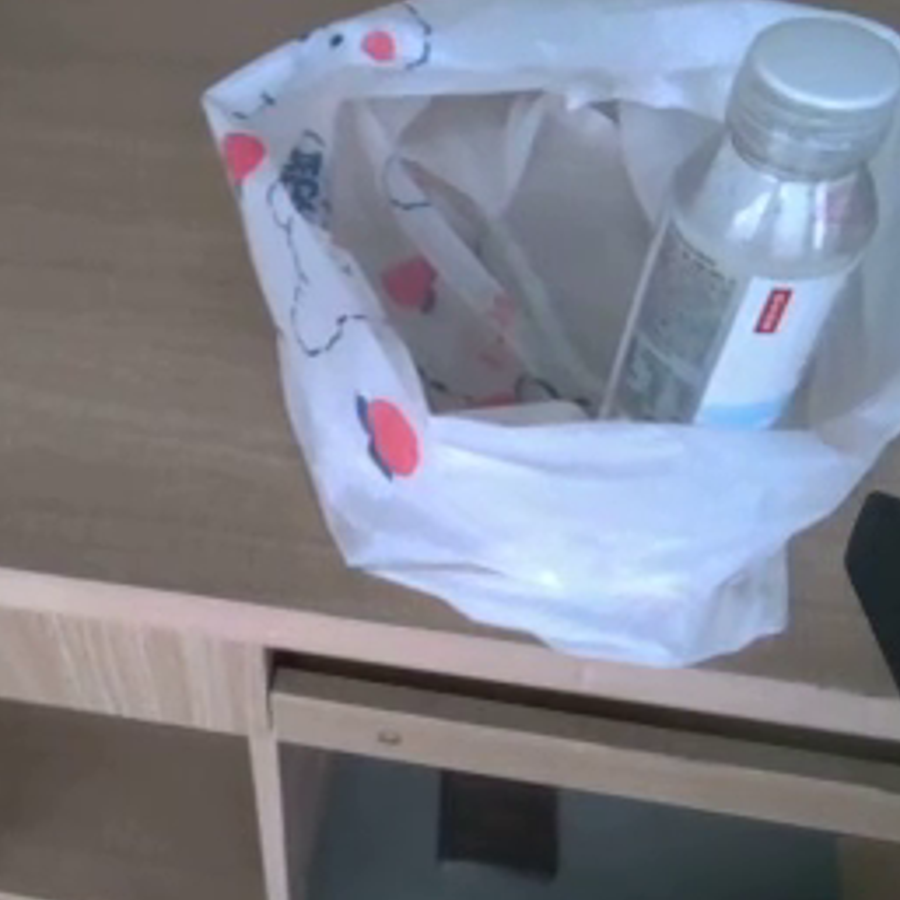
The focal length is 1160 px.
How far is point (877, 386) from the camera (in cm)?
41.4
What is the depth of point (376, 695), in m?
0.52
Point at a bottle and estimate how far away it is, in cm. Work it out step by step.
Pixel: (768, 218)
Edge pixels: (699, 420), (838, 20)
Size in pixels = sqrt((838 - 699)^2 + (420 - 20)^2) = 423 px
True size: about 11.4 cm
Depth = focal length * true size / size in pixels = 1160 * 11.4 / 423 = 31.3 cm
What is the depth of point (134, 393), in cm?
48.4
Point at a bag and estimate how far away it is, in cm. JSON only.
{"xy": [457, 134], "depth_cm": 54.8}
